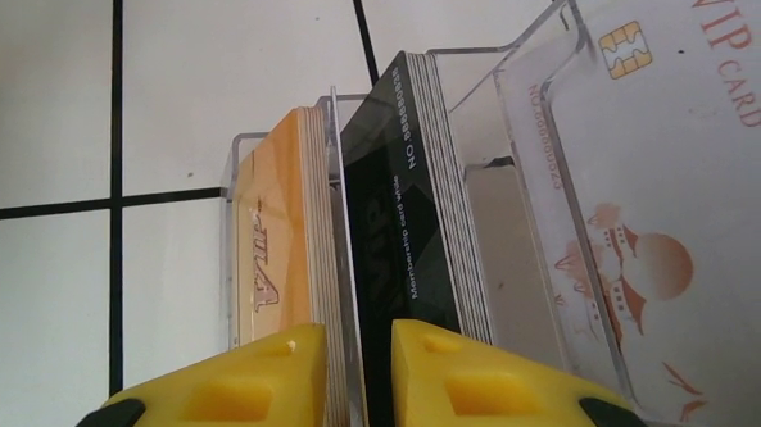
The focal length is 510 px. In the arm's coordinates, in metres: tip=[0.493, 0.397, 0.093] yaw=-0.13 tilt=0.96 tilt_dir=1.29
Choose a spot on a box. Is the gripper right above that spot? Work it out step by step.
Box: at (520, 68)
Spot straight below the gripper: (309, 380)
Gap right in the picture ≈ 0.032 m
Gap up in the picture ≈ 0.055 m
Picture right, in the arm's axes = (cos(yaw), sin(yaw)) = (cos(-0.13), sin(-0.13)) = (0.992, -0.130)
Picture up, in the arm's axes = (-sin(yaw), cos(yaw)) = (0.130, 0.992)
Move = gap right × picture right + gap up × picture up = 0.032 × (0.992, -0.130) + 0.055 × (0.130, 0.992) = (0.039, 0.050) m
New position = tip + move = (0.493, 0.397) + (0.039, 0.050) = (0.532, 0.447) m
Length of the move = √(0.039² + 0.050²) = 0.063 m
Lined up (within 0.02 m)? 0.063 ≥ 0.02, so no
